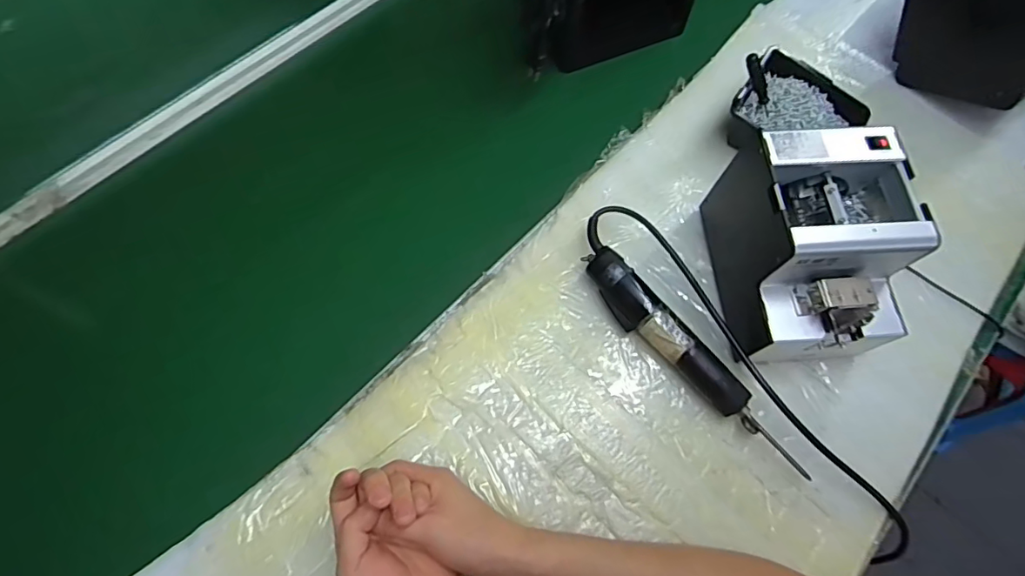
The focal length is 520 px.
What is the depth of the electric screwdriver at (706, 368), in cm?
50.3
